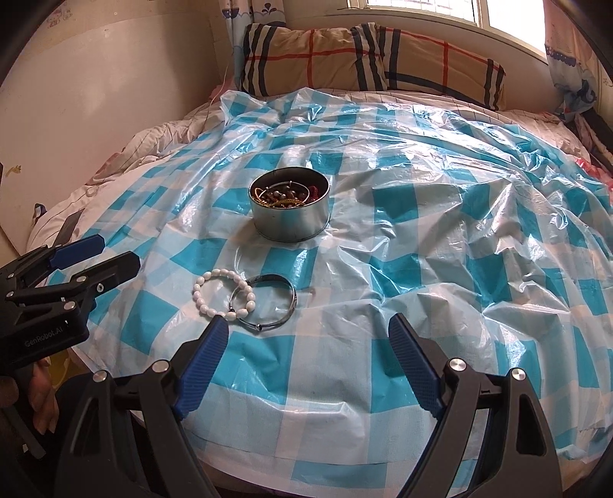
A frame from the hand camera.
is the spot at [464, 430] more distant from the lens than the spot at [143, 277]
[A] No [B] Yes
A
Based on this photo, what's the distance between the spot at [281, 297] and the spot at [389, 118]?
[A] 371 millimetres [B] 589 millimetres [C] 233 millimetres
B
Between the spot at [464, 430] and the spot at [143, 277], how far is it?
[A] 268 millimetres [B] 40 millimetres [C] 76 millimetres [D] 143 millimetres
A
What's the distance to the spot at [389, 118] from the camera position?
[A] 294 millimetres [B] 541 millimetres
B
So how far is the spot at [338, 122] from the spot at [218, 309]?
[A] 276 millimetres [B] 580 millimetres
B
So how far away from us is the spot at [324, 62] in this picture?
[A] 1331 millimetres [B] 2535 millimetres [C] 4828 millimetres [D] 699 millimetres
D
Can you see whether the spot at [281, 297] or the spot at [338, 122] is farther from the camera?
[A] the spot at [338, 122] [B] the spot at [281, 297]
A
